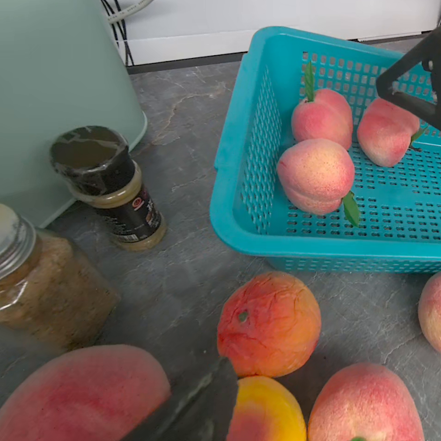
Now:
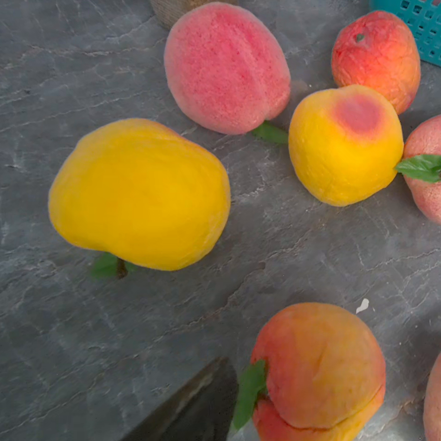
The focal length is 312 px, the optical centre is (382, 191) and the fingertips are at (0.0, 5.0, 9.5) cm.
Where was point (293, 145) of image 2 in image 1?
out of view
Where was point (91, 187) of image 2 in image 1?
out of view
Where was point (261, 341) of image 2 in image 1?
out of view
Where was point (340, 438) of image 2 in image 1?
out of view
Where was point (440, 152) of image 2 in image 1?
out of view
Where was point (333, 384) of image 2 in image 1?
out of view
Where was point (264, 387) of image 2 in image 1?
out of view
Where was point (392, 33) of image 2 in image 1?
[274, 310]
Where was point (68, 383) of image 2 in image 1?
out of view
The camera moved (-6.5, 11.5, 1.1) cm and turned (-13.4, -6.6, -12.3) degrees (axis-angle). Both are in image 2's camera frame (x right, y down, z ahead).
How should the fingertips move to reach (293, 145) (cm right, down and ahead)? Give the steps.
Same point in image 1: out of view, so can't triangulate
Estimated depth ≈ 20.1 cm
Right of the camera ≈ -5.7 cm
Down from the camera ≈ -2.8 cm
Offset = (right, down, depth) - fingertips = (-5.7, -2.8, 20.1) - (0.0, 5.0, 9.5) = (-5.7, -7.8, 10.6) cm
If I closed now, would that point be between the fingertips? no
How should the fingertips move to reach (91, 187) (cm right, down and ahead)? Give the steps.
Same point in image 1: out of view, so can't triangulate
Estimated depth ≈ 14.0 cm
Right of the camera = (x - centre x) * depth / focal length = (91 - 382) * 14.0 / 312 = -13.1 cm
Down from the camera = (y - centre y) * depth / focal length = (187 - 191) * 14.0 / 312 = -0.2 cm
Offset = (right, down, depth) - fingertips = (-13.1, -0.2, 14.0) - (0.0, 5.0, 9.5) = (-13.1, -5.2, 4.5) cm
If I closed now, would that point be between the fingertips? no
